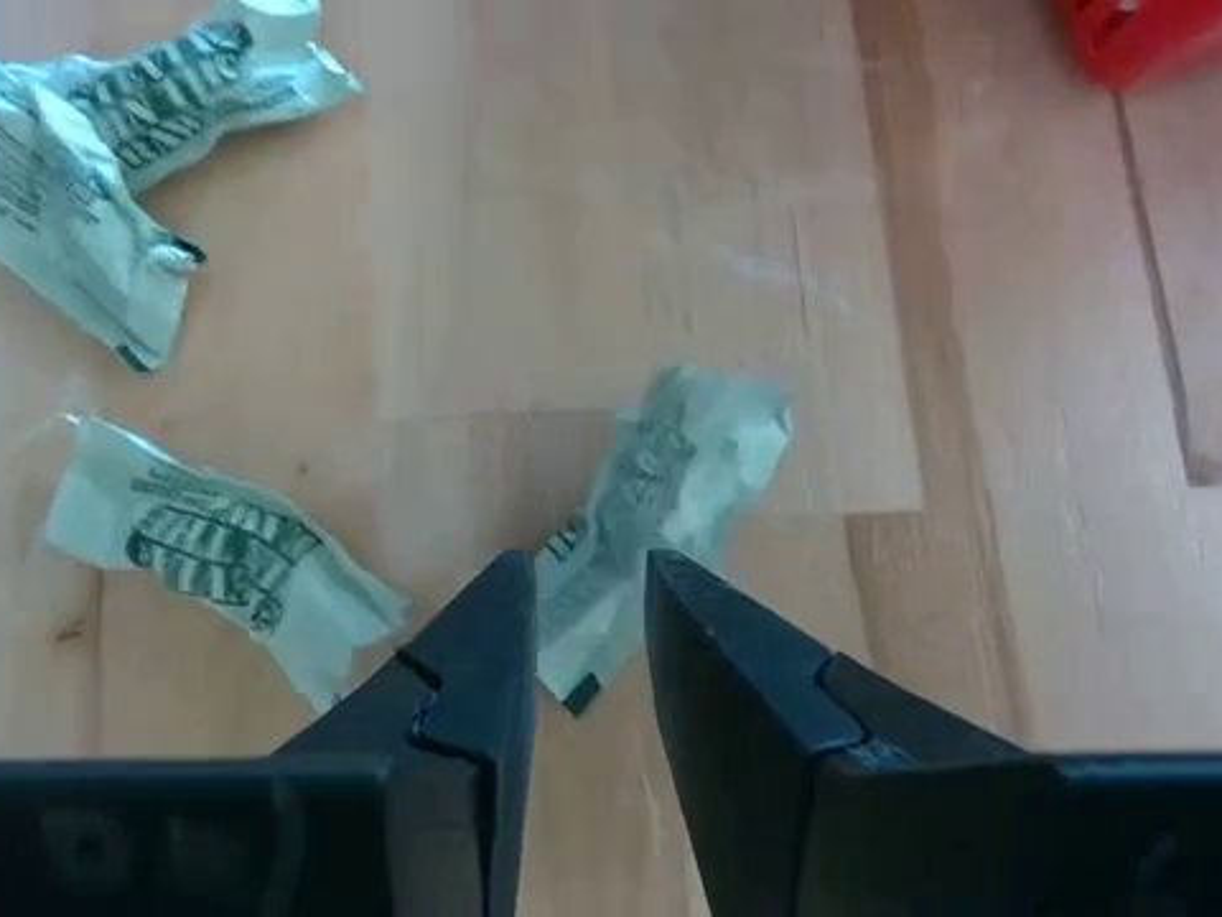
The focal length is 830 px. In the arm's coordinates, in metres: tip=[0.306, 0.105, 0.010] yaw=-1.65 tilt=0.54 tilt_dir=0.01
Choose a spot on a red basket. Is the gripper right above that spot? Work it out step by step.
Red basket: pixel (1141, 39)
Spot straight below the gripper: (607, 596)
Gap right in the image ~ 0.085 m
Gap up in the image ~ 0.086 m
Image right, in the arm's axes = (cos(yaw), sin(yaw)) = (cos(-1.65), sin(-1.65)) = (-0.079, -0.997)
Image up, in the arm's axes = (-sin(yaw), cos(yaw)) = (0.997, -0.079)
Move = gap right * image right + gap up * image up = 0.085 * (-0.079, -0.997) + 0.086 * (0.997, -0.079) = (0.079, -0.092) m
Target = tip + move = (0.306, 0.105) + (0.079, -0.092) = (0.385, 0.013) m
Distance to move = sqrt(0.079**2 + (-0.092)**2) = 0.121 m
Lined up (within 0.02 m)? 0.121 >= 0.02, so no
